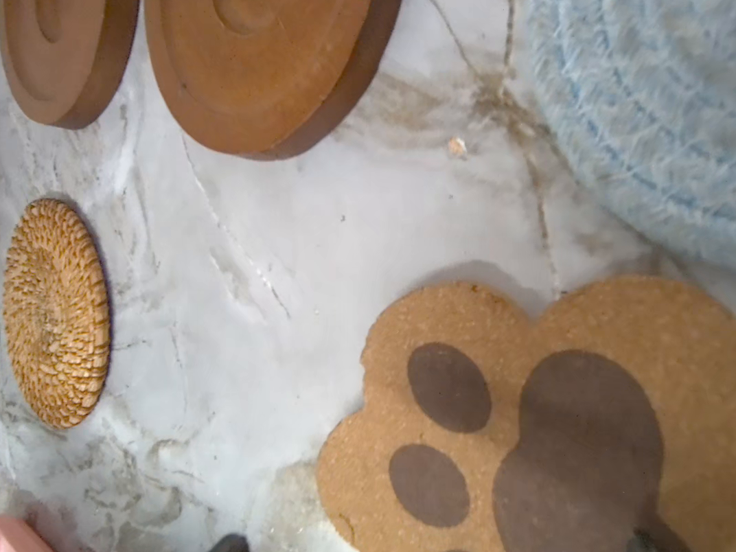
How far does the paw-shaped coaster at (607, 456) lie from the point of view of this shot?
9.1 cm
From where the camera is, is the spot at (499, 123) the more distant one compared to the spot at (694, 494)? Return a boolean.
true
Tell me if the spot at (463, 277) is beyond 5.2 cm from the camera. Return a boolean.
true
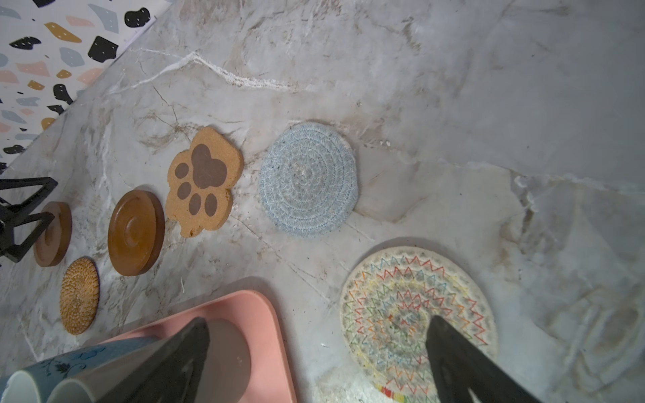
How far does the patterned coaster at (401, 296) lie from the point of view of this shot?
17.3 cm
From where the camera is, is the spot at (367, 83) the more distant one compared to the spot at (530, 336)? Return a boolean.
true
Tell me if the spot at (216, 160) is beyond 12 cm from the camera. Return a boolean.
true
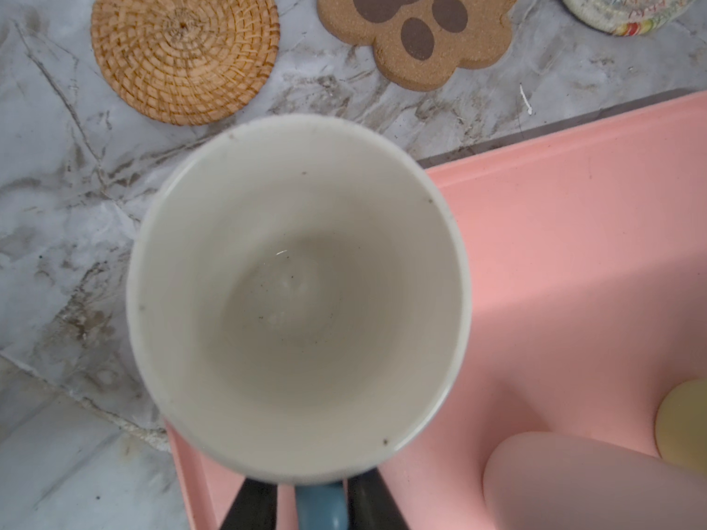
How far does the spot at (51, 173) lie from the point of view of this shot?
15.6 cm
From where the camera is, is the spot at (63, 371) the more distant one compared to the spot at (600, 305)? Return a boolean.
false
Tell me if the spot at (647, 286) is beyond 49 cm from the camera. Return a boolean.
false
